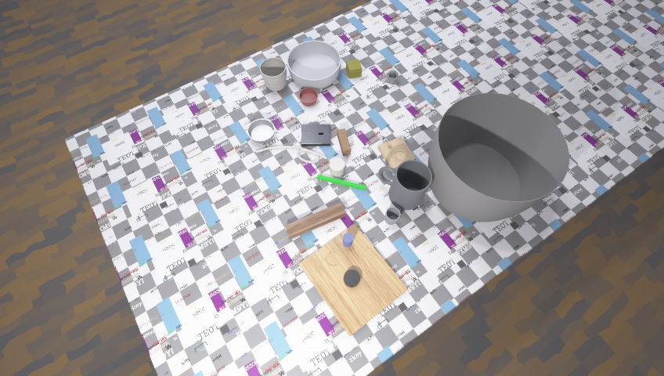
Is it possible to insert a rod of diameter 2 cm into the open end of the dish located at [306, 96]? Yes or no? yes
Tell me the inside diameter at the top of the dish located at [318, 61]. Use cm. 14
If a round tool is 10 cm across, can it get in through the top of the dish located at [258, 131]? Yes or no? no
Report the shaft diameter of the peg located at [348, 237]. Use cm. 2
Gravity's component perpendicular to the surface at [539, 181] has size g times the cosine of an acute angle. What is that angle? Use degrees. 81
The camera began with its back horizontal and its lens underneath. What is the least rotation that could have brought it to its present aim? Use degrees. 26
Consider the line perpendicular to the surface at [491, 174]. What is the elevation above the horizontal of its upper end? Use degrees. 90
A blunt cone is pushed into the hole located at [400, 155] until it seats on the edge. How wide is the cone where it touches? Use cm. 3
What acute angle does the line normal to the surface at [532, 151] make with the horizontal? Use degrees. 8
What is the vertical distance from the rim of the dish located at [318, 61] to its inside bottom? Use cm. 4
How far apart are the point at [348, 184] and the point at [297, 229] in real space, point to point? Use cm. 17
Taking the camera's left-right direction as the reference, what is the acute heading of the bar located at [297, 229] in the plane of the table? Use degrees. 24
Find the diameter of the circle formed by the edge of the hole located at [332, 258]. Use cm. 3
